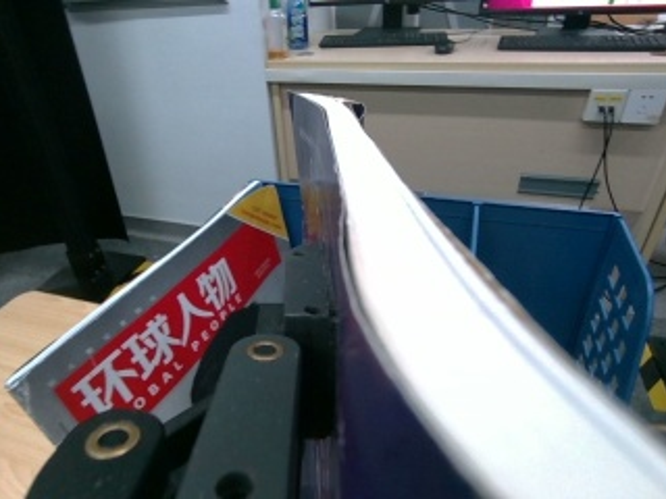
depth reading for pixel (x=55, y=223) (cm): 163
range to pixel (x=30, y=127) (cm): 137
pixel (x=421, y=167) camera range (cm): 149
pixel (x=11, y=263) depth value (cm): 176
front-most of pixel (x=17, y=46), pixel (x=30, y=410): pixel (x=30, y=410)
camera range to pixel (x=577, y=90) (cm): 125
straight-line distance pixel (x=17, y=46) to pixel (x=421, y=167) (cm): 128
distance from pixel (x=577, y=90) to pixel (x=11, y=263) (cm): 210
